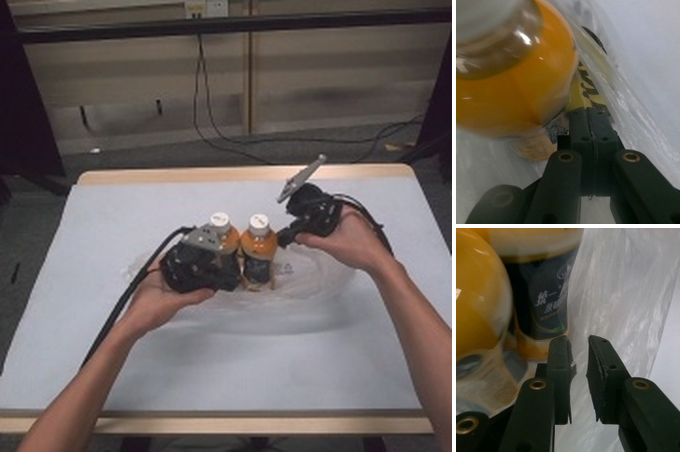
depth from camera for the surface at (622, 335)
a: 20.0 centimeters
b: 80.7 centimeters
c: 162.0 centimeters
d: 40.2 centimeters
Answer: a
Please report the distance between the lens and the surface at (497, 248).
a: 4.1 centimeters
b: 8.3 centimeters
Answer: b
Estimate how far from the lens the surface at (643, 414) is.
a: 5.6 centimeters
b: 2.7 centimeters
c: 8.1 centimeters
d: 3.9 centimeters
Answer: a
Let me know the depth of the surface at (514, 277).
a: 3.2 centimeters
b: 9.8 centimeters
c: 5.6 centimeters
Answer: b
